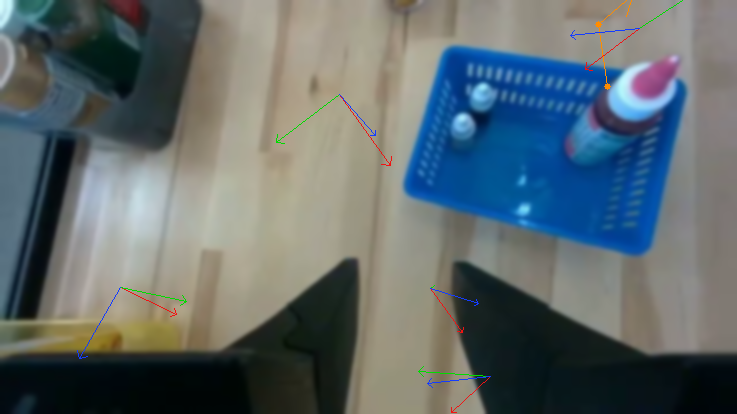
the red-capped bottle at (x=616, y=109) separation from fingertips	0.172m
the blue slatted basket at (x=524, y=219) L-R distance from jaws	0.086m to the right
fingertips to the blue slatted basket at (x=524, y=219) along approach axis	0.124m
